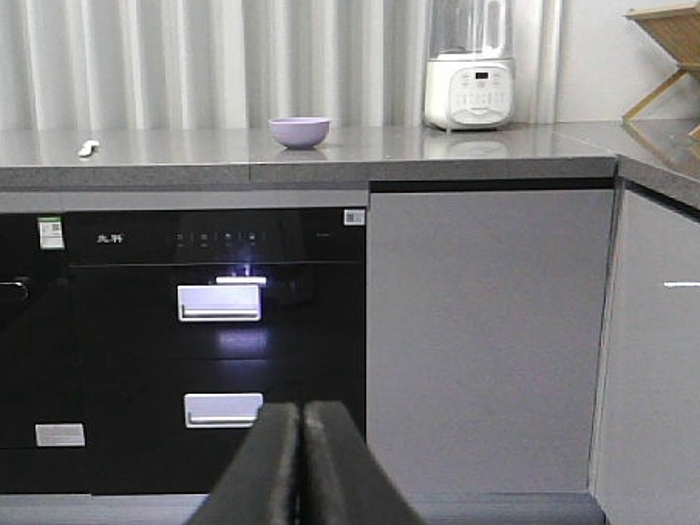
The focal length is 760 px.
Depth of the spot at pixel column 490, row 221 from the viewer? Tell me briefly. Answer: 1.46 m.
Is the spot at pixel column 127, row 298 less than 2 m from the camera? Answer: Yes
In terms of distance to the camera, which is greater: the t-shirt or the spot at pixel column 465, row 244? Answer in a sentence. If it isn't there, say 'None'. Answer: None
Estimate the camera's range to the lavender bowl. Tell me briefly. If it isn't there, say 'None'. Answer: Somewhere near 1.54 m.
Locate the white blender and estimate the distance from the camera (metres). If it isn't there, say 'None'. Answer: column 473, row 51, 1.85 m
